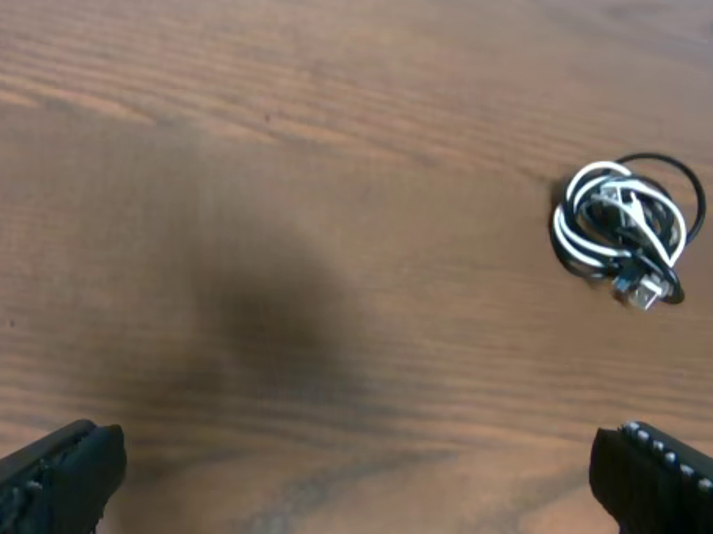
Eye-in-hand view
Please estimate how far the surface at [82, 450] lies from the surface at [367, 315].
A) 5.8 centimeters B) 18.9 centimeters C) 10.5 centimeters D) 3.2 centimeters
B) 18.9 centimeters
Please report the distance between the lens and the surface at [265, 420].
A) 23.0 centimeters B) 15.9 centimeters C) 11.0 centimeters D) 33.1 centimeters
A) 23.0 centimeters
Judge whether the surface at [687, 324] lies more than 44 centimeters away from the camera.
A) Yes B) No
B) No
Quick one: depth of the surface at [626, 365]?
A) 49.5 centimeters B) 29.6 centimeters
B) 29.6 centimeters
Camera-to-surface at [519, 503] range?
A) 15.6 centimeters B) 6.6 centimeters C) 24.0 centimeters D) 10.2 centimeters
C) 24.0 centimeters
